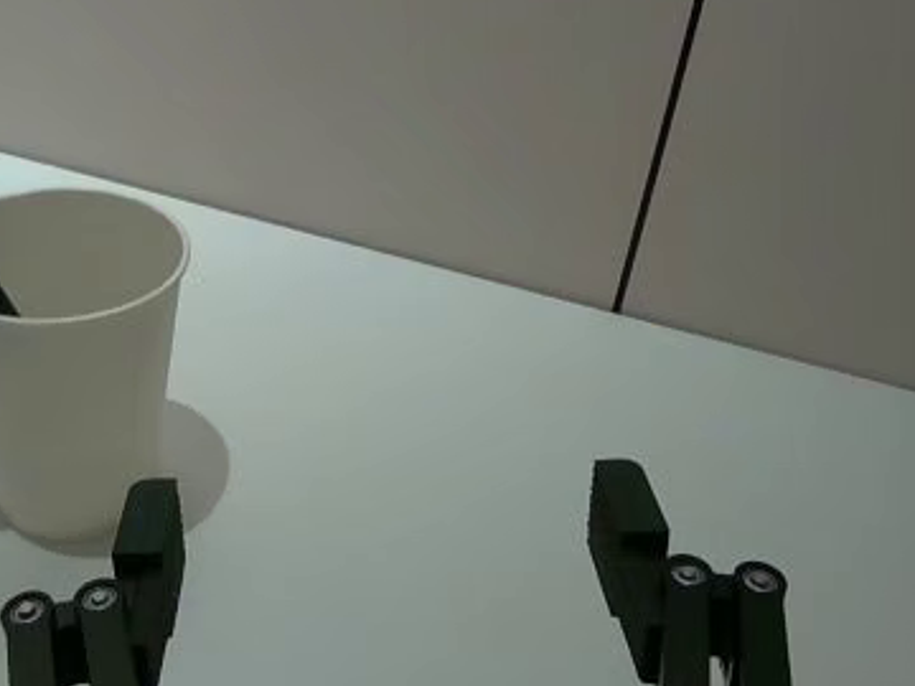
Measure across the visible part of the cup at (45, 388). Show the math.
Actual size ≈ 13.3 cm
Edge pixels: (33, 537), (63, 190)
Size in pixels = √((63 − 33)² + (537 − 190)²) = 348 px
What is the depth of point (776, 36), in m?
0.458
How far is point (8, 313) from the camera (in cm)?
34.0
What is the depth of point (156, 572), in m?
0.155
